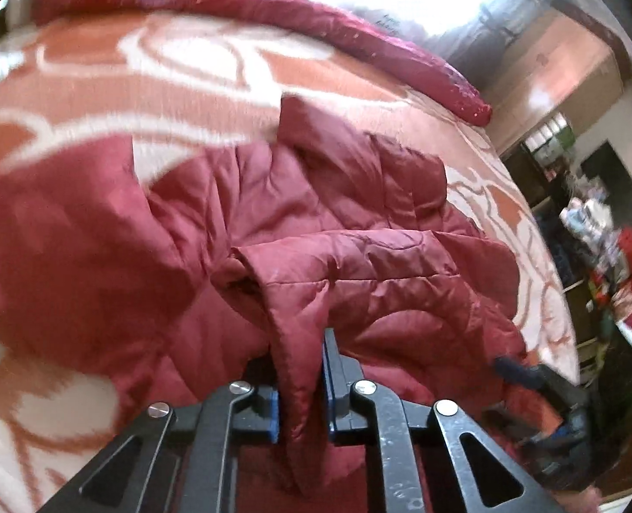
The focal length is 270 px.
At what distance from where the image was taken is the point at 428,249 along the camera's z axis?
18.1cm

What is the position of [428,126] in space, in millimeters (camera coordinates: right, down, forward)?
(292, -334, 588)

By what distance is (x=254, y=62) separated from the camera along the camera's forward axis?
0.392 metres

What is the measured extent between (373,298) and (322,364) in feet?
0.224

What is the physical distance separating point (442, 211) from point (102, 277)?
377 mm

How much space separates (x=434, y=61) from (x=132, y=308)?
3.846 feet

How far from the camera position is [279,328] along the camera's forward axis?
0.313ft

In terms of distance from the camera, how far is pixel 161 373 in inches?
4.75

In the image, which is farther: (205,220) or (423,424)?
(205,220)

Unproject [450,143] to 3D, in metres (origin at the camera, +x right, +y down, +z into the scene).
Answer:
(0.366, -0.306, 0.612)

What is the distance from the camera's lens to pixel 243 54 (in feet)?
1.299

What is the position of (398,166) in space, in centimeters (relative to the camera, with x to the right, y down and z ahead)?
(10.3, -11.2, 31.0)

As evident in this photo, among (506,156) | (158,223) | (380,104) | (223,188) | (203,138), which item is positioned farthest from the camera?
(506,156)

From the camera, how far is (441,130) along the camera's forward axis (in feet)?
2.053

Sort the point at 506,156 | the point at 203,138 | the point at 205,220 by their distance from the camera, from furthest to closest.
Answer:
the point at 506,156, the point at 203,138, the point at 205,220

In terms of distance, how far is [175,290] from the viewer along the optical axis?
14.0cm

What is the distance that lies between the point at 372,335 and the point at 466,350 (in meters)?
0.102

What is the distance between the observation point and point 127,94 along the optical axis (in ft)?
0.787

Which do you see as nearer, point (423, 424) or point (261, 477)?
point (423, 424)

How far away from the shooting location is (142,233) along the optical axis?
5.07 inches

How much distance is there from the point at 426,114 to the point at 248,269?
757 mm

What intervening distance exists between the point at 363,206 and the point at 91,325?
0.254 meters

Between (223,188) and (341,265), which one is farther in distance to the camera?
(223,188)
